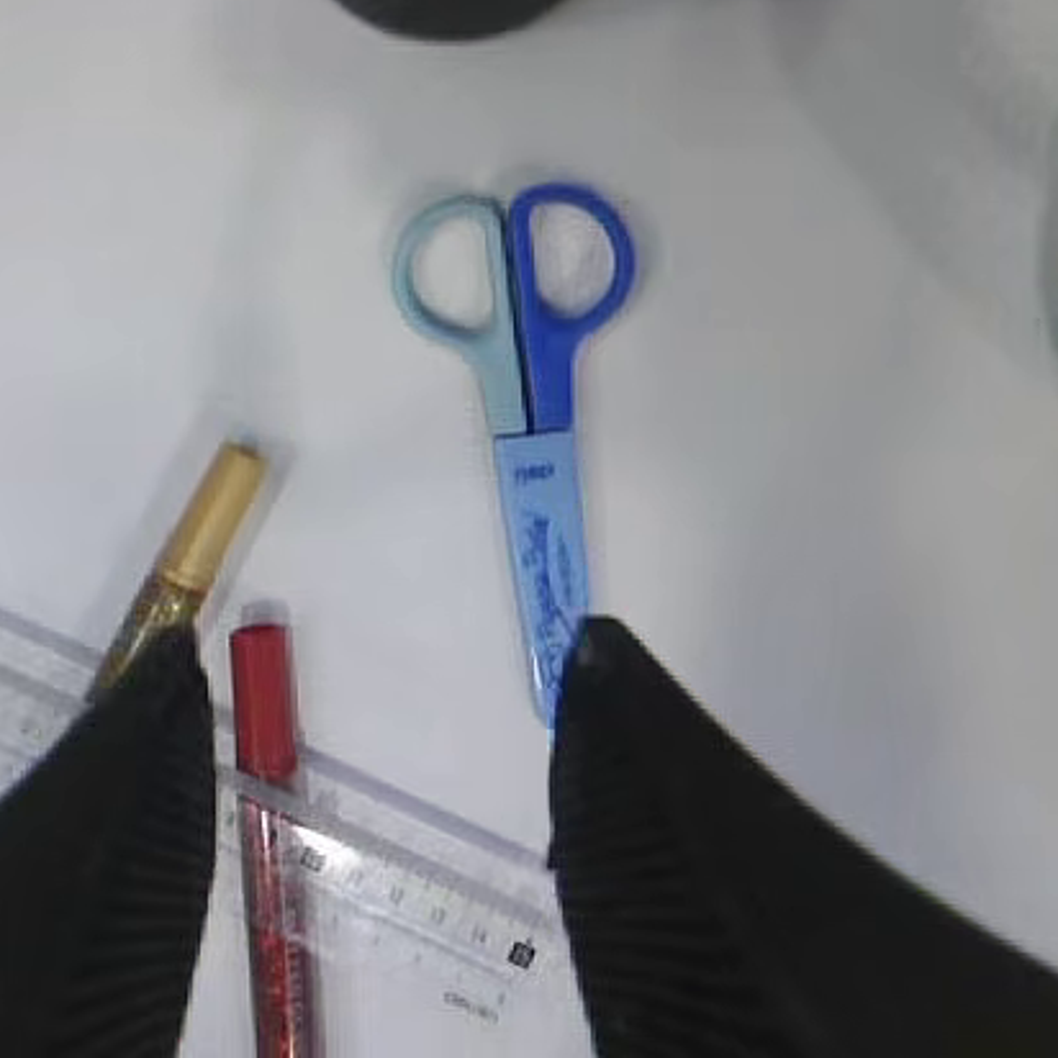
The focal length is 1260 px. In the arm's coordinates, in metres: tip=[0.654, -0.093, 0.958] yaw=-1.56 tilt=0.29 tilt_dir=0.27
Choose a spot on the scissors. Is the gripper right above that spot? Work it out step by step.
Scissors: at (522, 353)
Where the gripper would land: (416, 399)
Error right in the picture ≈ 0.023 m
Error up in the picture ≈ 0.011 m
Picture right, in the arm's axes = (cos(yaw), sin(yaw)) = (cos(-1.56), sin(-1.56)) = (0.011, -1.000)
Picture up, in the arm's axes = (-sin(yaw), cos(yaw)) = (1.000, 0.011)
Move = error right × picture right + error up × picture up = 0.023 × (0.011, -1.000) + 0.011 × (1.000, 0.011) = (0.011, -0.023) m
Target = tip + move = (0.654, -0.093) + (0.011, -0.023) = (0.665, -0.116) m
Length of the move = √(0.011² + (-0.023)²) = 0.025 m
Lined up (within 0.02 m)? 0.025 ≥ 0.02, so no
